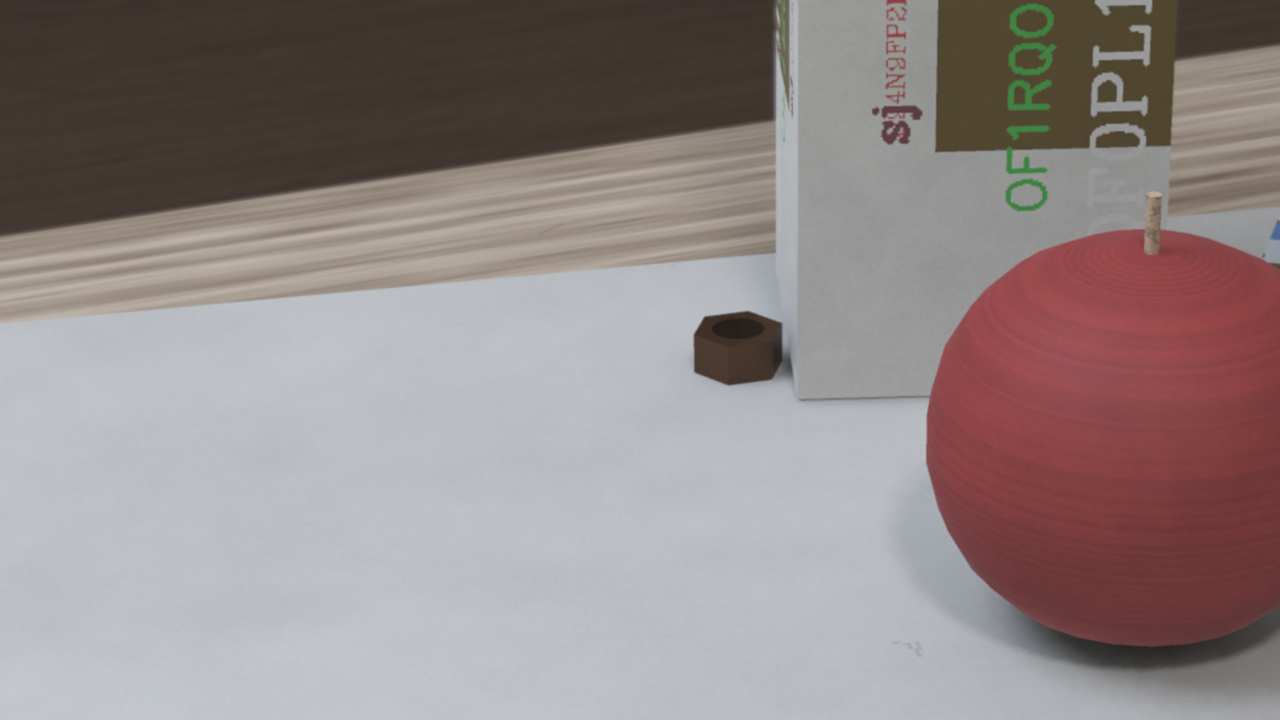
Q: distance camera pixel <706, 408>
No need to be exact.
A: 27 inches
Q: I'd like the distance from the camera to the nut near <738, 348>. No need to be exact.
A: 27 inches
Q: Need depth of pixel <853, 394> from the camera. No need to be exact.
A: 27 inches
